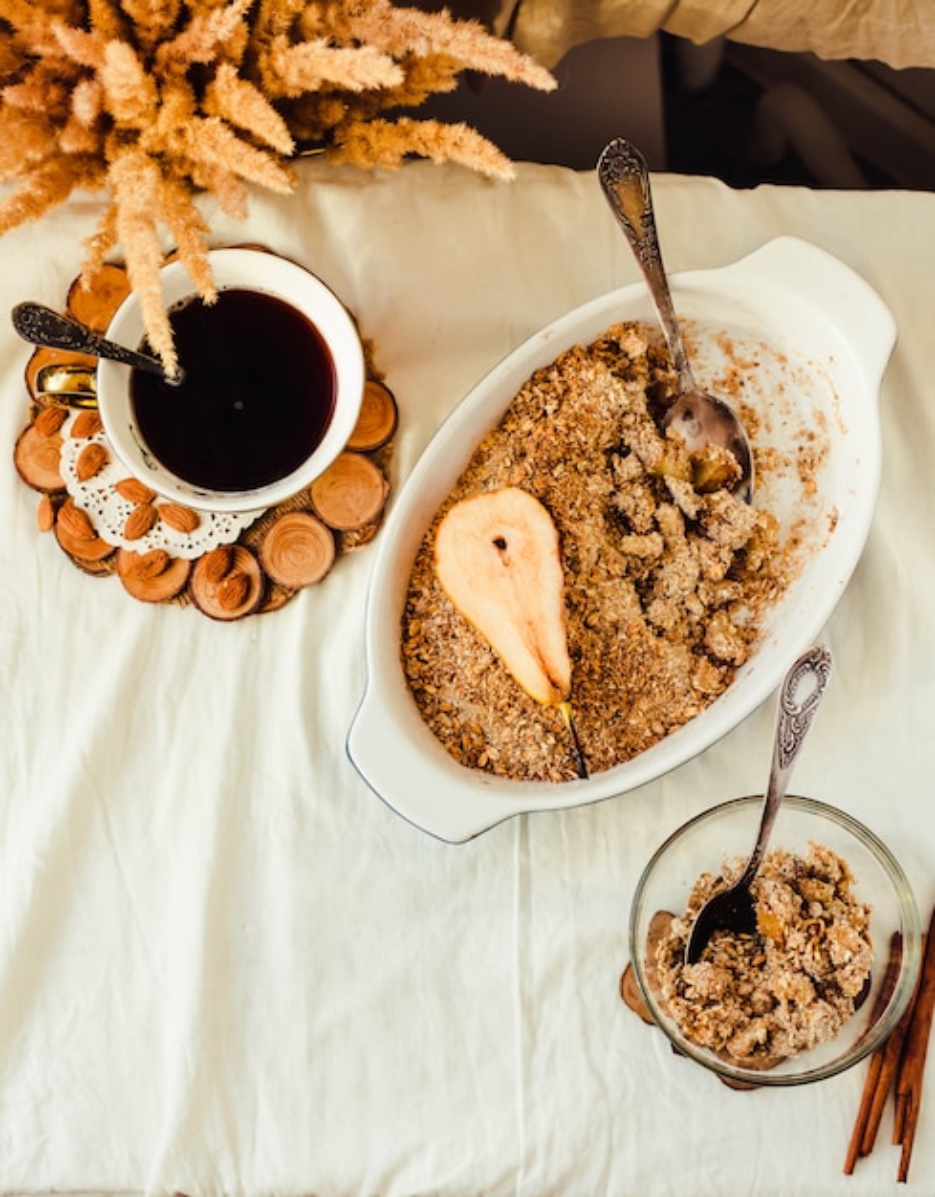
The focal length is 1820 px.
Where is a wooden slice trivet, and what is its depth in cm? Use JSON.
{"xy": [259, 545], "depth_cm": 73.9}
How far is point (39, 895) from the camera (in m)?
0.74
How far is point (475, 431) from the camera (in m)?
0.72
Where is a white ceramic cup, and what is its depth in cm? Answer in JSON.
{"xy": [257, 282], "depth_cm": 71.4}
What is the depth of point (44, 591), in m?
0.75
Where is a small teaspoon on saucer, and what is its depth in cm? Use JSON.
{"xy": [81, 339], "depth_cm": 68.1}
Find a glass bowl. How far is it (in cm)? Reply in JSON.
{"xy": [794, 838], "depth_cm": 74.8}
